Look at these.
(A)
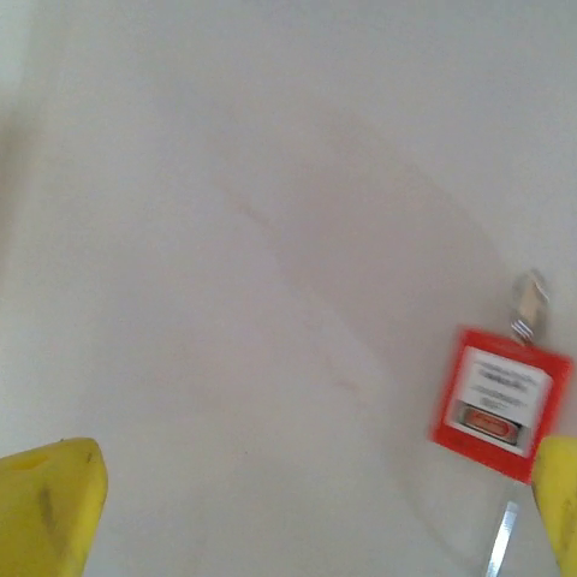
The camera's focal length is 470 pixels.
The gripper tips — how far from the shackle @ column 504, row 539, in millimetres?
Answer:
roughly 125 mm
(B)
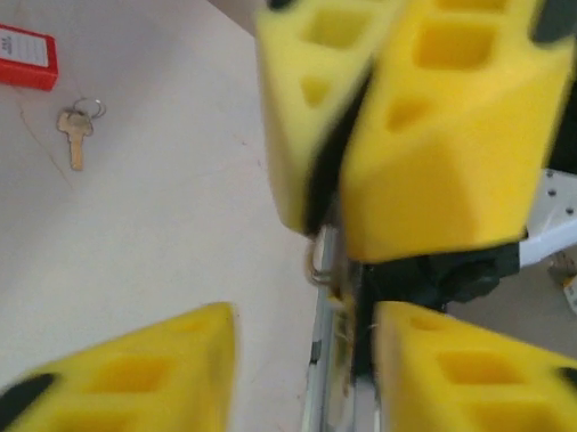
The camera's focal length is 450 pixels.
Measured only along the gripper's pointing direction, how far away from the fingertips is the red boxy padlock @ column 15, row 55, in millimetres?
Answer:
roughly 232 mm
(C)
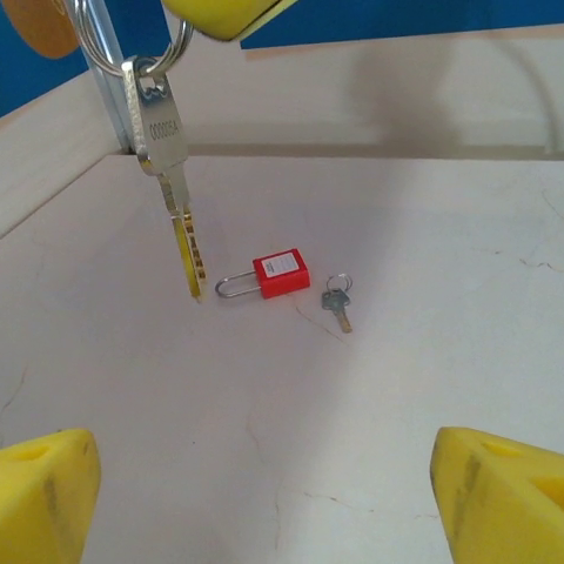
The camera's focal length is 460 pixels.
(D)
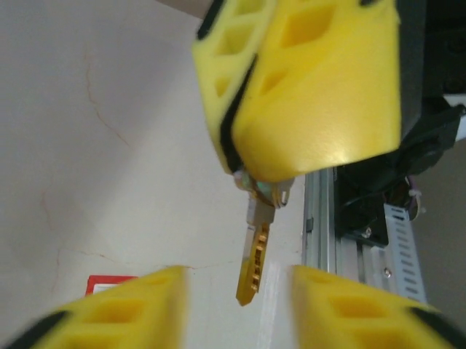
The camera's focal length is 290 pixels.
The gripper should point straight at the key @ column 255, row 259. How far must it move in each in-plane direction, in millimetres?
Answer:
right: 4 mm / up: 20 mm
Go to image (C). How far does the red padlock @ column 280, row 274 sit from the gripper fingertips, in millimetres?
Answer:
roughly 328 mm
